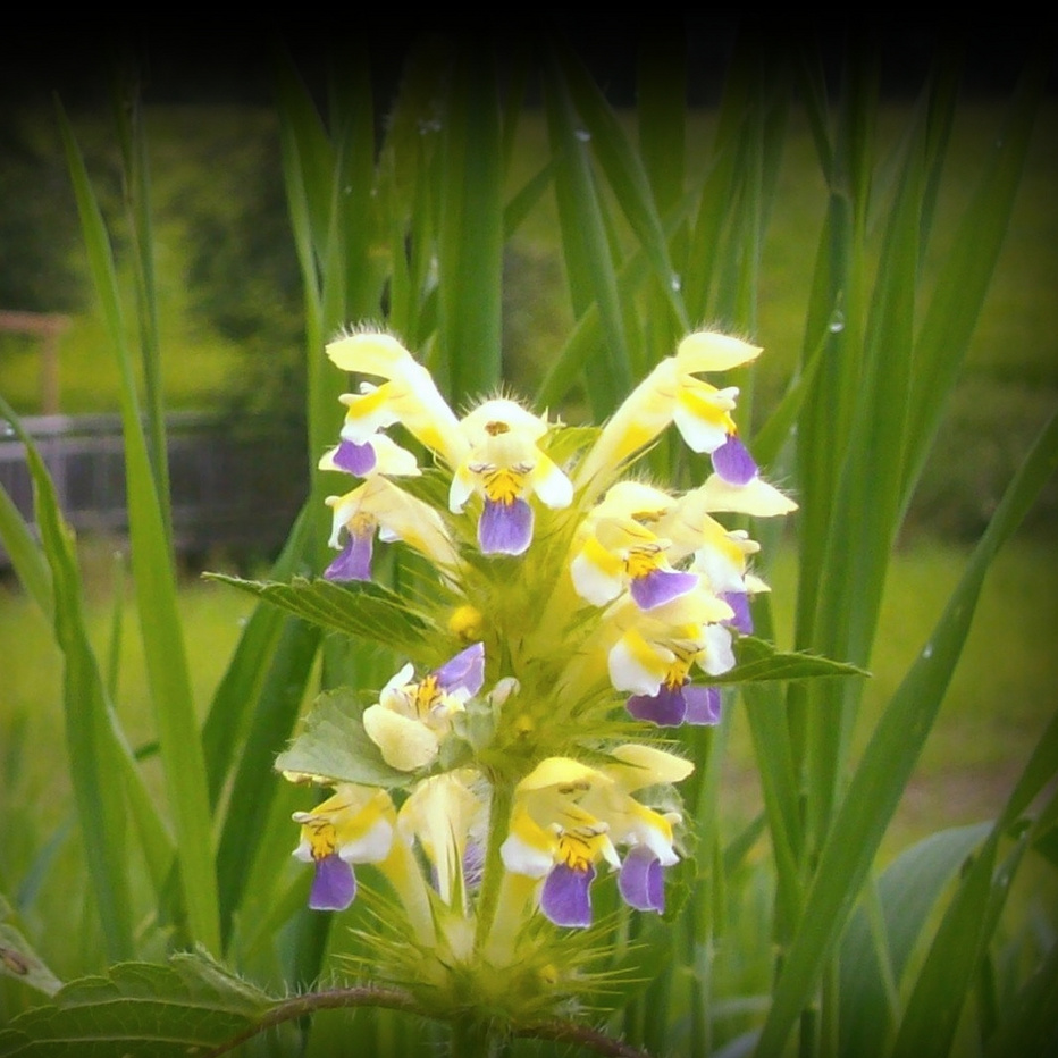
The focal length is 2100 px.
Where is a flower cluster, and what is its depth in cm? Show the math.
Pixel: (536, 628)
Endpoints: (462, 957), (689, 337)
Apparent size = sqrt((689 - 462)**2 + (957 - 337)**2) = 660 px
True size ~ 10.8 cm
Distance from the camera = focal length * true size / apparent size = 2100 * 10.8 / 660 = 34.4 cm
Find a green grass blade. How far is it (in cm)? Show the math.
Pixel: (154, 595)
Endpoints: (63, 115), (213, 942)
Apparent size = sqrt((213 - 63)**2 + (942 - 115)**2) = 840 px
True size ~ 15.3 cm
Distance from the camera = focal length * true size / apparent size = 2100 * 15.3 / 840 = 38.2 cm
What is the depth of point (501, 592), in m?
0.34
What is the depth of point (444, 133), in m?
0.39
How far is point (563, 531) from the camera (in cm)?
34.4
